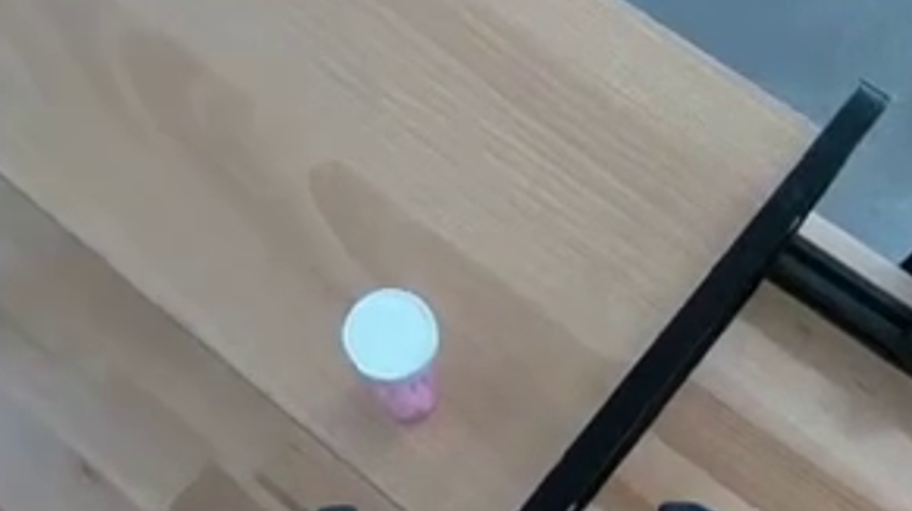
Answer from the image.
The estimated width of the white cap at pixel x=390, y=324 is 2.6 cm.
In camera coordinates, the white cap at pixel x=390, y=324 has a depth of 28.4 cm.
